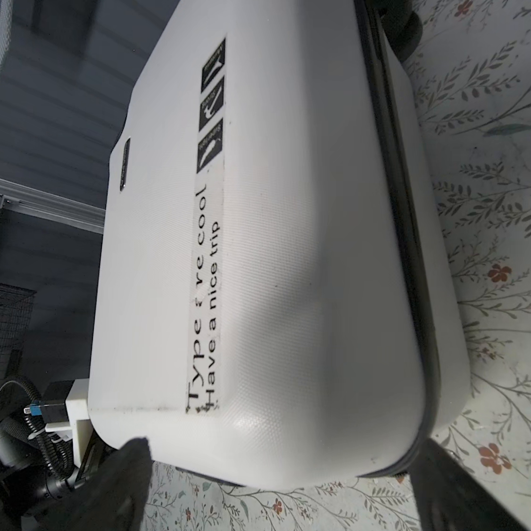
The fingertips would draw level with the suitcase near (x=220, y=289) after a forward move of 65 millimeters.
To aim the arm at the suitcase, jog it 26 millimeters left and 17 millimeters up.
